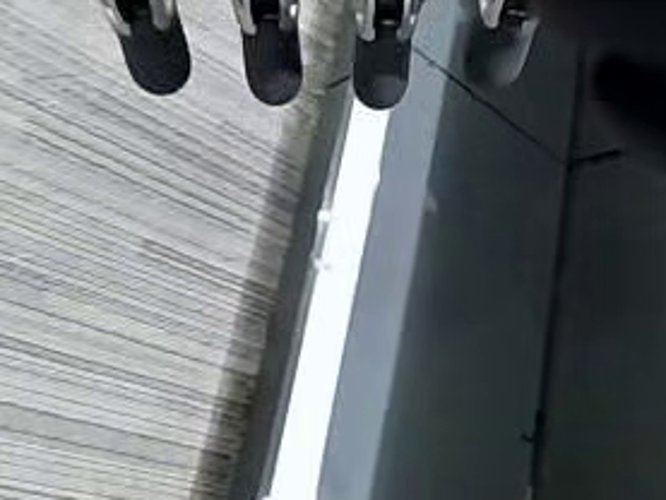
closer: the spot at (479, 73) or the spot at (549, 272)	the spot at (479, 73)
the spot at (431, 198) range from camera	0.762 m
depth reading for the spot at (128, 87)	0.744 m
farther object (the spot at (294, 491) | the spot at (193, 405))	the spot at (193, 405)
